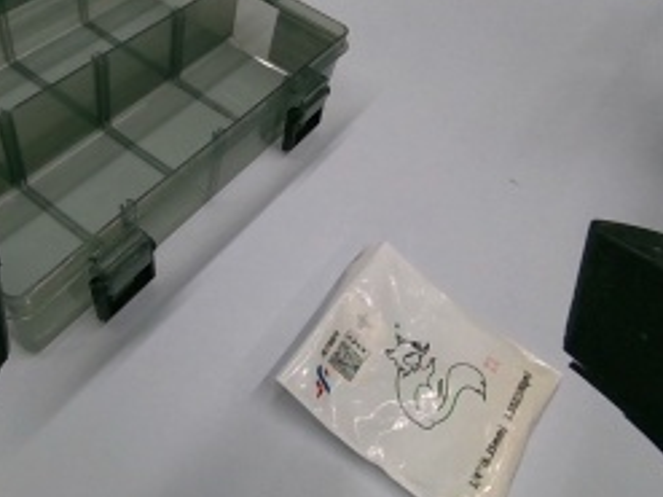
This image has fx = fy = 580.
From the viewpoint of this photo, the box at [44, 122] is 21.7cm away.
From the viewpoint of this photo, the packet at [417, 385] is 22.0cm away.
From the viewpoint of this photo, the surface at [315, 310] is 23.1cm away.
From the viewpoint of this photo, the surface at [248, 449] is 19.3cm away.
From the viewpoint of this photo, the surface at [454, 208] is 28.4cm away.
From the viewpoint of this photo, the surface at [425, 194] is 28.4cm away.
